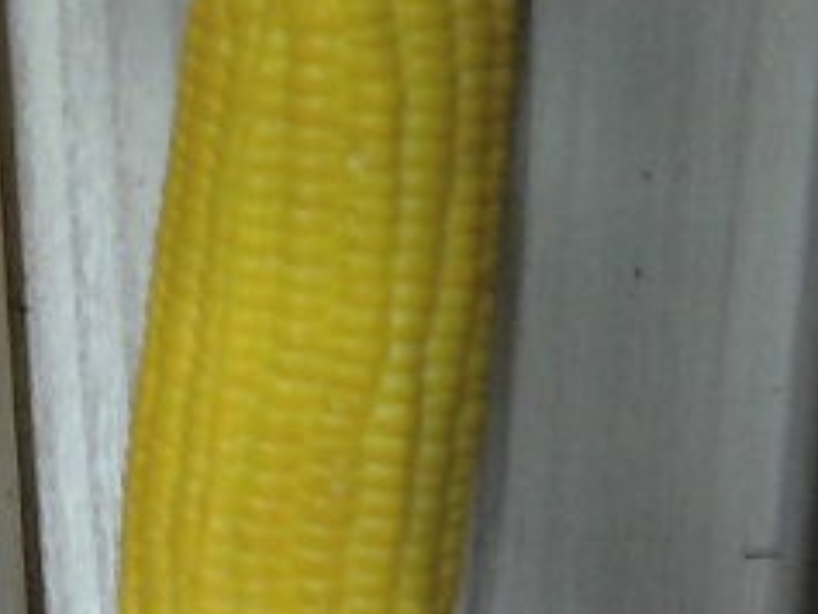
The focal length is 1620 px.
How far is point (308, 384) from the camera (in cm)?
21.4
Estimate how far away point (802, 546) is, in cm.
23.9
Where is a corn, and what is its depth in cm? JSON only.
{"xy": [326, 263], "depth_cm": 21.0}
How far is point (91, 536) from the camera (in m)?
0.247
